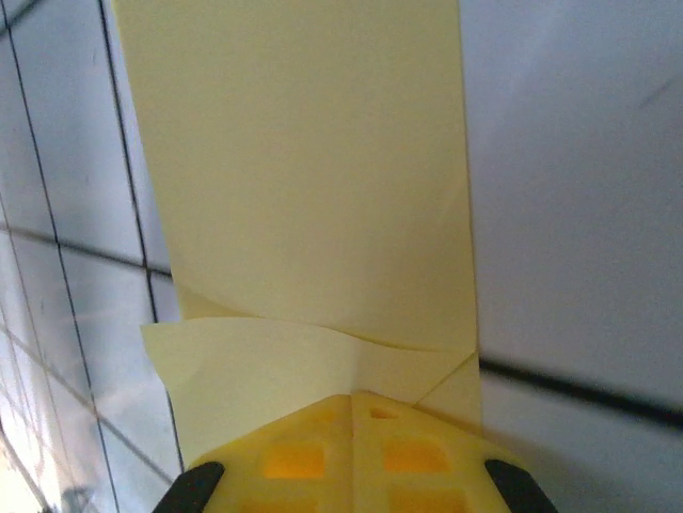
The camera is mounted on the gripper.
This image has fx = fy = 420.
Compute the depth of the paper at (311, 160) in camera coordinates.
8.6 centimetres
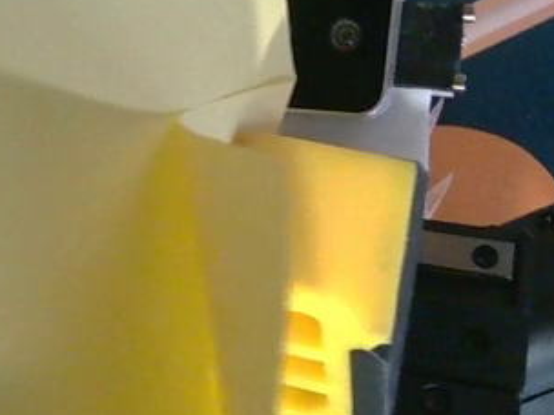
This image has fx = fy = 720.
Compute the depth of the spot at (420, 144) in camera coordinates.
20.2 centimetres
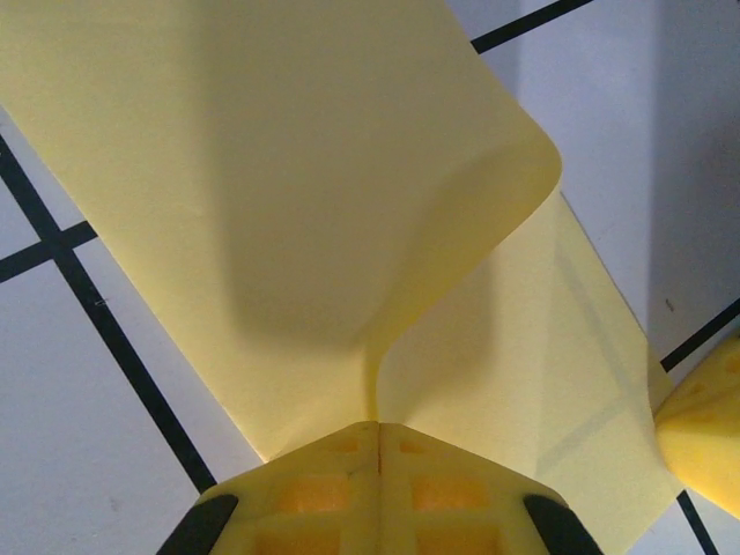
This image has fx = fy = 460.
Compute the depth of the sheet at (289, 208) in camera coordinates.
10.1 centimetres
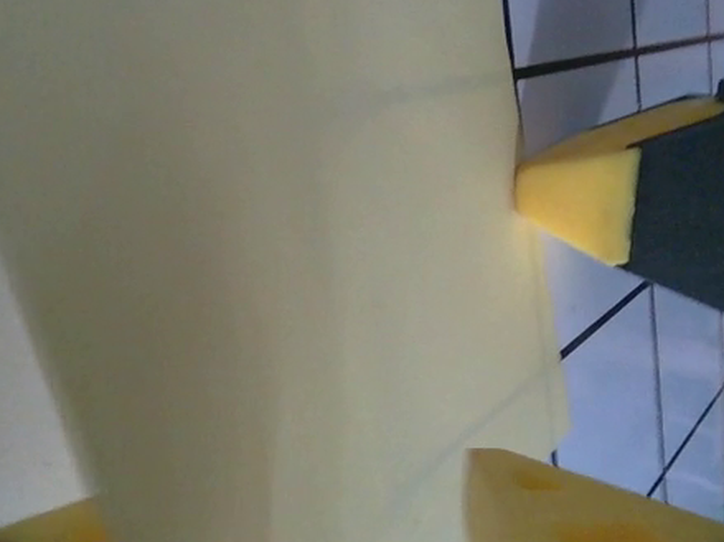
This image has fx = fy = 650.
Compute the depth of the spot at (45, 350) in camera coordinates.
10.6 centimetres
